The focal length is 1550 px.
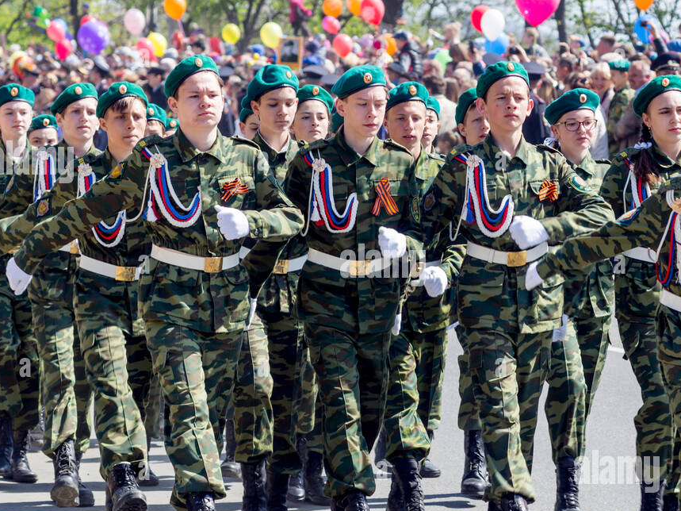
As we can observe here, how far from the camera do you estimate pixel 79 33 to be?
31.4 meters

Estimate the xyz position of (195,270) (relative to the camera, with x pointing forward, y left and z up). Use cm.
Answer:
(665, 62, -7)

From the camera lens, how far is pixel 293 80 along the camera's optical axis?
771 cm

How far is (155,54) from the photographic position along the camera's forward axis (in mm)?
30270

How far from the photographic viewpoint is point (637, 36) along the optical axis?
23.1m

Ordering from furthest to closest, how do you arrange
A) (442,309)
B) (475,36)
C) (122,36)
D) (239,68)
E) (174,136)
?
(122,36) → (475,36) → (239,68) → (442,309) → (174,136)

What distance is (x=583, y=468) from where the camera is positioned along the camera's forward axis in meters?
8.85

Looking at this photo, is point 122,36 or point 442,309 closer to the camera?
point 442,309

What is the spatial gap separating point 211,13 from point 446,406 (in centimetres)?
4590

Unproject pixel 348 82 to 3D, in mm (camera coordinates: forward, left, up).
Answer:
(7103, -37, 785)

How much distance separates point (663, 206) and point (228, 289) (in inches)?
73.6

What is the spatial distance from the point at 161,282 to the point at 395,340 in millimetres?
1271

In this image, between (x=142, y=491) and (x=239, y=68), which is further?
(x=239, y=68)

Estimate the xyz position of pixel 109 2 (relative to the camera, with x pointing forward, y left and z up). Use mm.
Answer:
(70558, 10366, 11346)

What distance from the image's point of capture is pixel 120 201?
683cm

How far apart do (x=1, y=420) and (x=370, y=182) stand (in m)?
3.06

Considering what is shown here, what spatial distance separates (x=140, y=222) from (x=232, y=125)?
34.9 ft

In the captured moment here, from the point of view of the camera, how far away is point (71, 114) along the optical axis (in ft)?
27.1

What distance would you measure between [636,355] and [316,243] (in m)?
1.69

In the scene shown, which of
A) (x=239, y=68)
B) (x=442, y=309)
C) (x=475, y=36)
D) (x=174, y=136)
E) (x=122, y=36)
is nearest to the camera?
(x=174, y=136)

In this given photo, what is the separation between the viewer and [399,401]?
7290 millimetres

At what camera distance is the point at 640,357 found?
745 cm

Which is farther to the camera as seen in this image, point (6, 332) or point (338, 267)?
point (6, 332)
